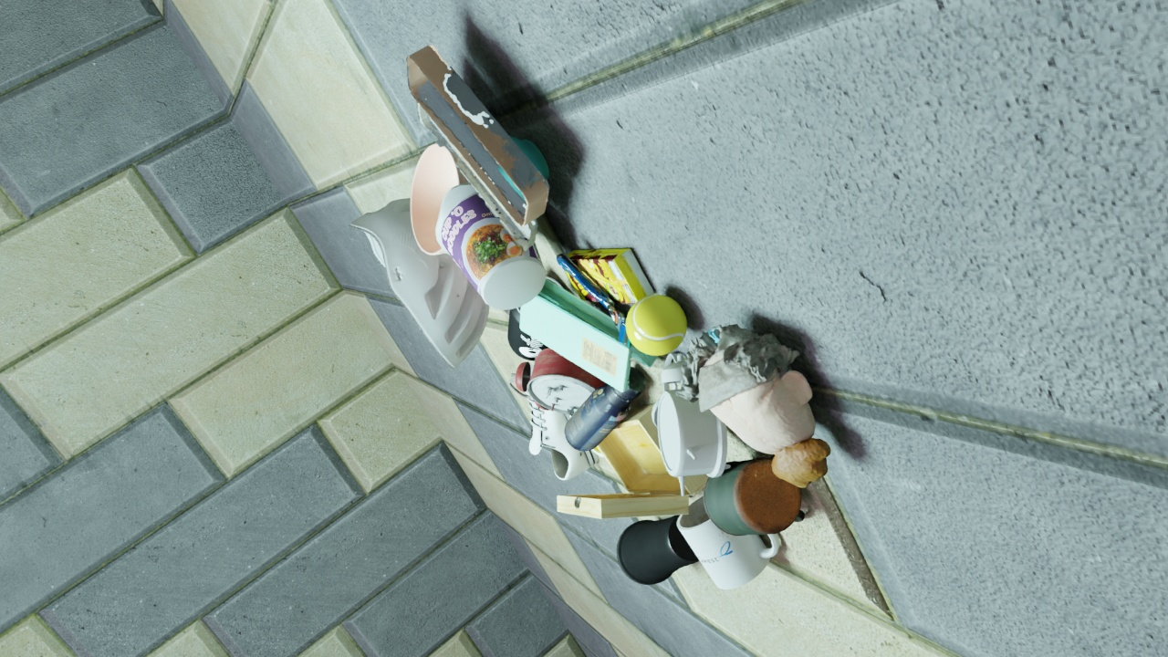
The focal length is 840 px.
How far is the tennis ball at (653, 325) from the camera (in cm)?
89.3
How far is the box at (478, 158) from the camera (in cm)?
93.7
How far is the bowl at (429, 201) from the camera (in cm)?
113.9
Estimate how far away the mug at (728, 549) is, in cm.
108.1
